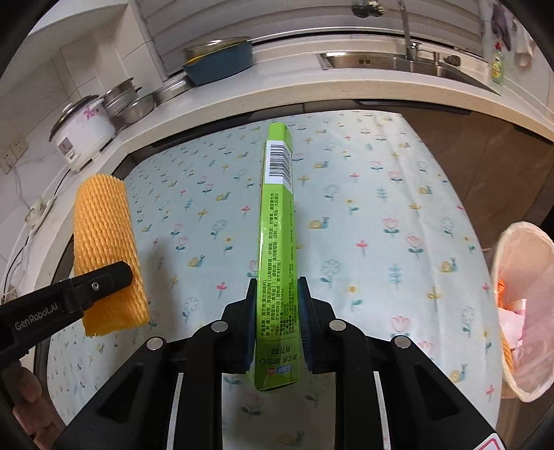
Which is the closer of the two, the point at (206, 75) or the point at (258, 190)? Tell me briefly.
That's the point at (258, 190).
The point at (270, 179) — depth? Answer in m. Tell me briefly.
Somewhere near 0.120 m.
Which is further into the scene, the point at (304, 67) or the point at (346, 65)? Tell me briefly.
the point at (346, 65)
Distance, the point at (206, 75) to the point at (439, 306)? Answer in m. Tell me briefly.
approx 0.844 m
